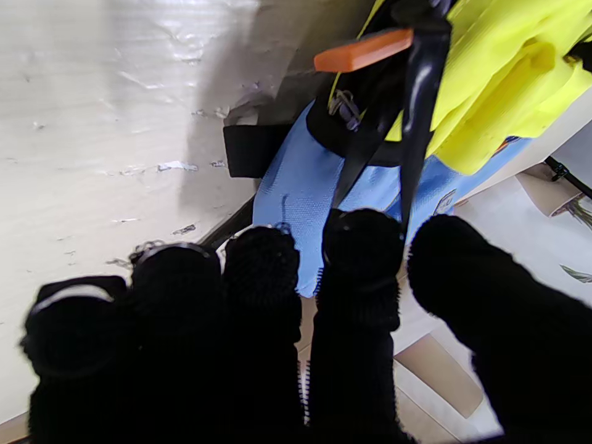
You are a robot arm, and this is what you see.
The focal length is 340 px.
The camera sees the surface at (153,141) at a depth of six inches.
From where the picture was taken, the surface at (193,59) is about five inches away.
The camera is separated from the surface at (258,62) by six inches.
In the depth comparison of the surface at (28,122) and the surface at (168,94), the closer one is the surface at (28,122).
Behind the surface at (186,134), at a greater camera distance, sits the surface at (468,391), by fourteen inches.
